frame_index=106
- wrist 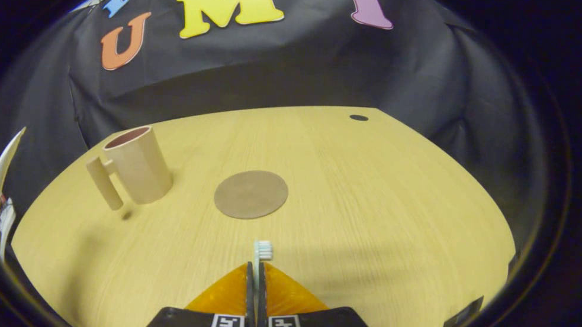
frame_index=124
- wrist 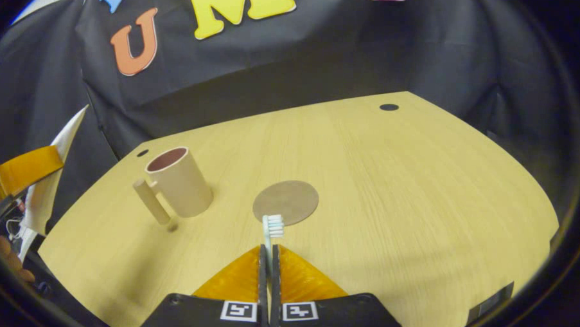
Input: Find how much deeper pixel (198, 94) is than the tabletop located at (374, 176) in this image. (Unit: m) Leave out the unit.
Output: 0.346
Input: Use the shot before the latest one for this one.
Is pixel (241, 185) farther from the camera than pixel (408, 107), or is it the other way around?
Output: pixel (408, 107)
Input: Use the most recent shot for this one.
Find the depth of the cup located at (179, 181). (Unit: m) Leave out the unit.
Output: 0.257
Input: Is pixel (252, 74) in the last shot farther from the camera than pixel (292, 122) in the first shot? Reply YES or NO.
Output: YES
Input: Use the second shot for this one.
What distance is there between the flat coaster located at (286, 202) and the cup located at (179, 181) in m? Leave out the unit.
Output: 0.155
